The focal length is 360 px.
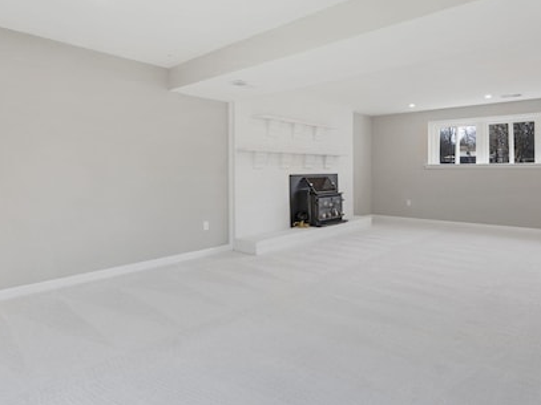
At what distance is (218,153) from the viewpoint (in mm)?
5054

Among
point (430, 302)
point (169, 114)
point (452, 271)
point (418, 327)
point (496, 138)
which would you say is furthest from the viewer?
point (496, 138)

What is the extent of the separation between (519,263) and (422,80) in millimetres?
2643

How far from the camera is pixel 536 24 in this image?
6.82ft

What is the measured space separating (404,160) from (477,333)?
5.56 meters

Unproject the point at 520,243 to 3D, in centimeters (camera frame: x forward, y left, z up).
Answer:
(485, -371, -62)

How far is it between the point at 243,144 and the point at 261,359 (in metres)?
3.52

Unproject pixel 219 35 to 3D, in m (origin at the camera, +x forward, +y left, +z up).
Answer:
(3.38, 0.46, 1.59)

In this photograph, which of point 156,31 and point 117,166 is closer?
point 156,31

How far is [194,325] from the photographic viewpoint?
2.73 m

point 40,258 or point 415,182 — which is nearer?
point 40,258

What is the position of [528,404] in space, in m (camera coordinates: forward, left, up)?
(1.58, -1.20, -0.94)

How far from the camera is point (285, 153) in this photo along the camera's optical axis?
5.69m

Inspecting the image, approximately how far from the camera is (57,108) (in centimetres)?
379

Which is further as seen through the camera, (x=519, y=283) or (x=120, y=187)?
(x=120, y=187)

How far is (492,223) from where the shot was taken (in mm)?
6115

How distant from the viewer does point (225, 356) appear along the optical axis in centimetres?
226

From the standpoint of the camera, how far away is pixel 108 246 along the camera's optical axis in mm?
4211

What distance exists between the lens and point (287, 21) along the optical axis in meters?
2.99

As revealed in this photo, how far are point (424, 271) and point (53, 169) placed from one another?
387 cm

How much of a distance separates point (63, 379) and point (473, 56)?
428cm

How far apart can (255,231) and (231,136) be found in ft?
4.71

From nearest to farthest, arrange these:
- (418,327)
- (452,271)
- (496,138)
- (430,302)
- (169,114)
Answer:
(418,327), (430,302), (452,271), (169,114), (496,138)
